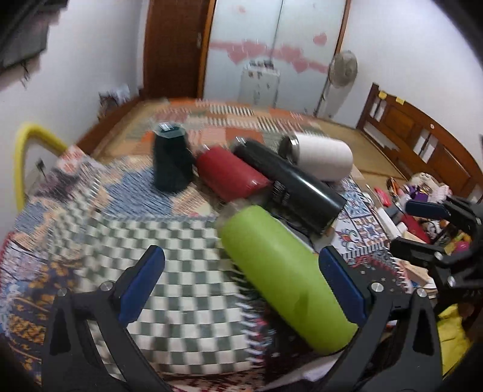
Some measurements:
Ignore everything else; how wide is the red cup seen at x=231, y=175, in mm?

59 millimetres

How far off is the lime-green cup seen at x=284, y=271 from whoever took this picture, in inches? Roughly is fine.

6 inches

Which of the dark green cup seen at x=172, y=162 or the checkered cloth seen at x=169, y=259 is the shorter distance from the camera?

The checkered cloth

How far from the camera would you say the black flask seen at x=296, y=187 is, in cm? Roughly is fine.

23 centimetres

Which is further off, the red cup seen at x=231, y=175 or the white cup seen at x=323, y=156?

The white cup

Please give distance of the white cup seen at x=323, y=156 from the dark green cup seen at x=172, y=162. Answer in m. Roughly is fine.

0.24 metres

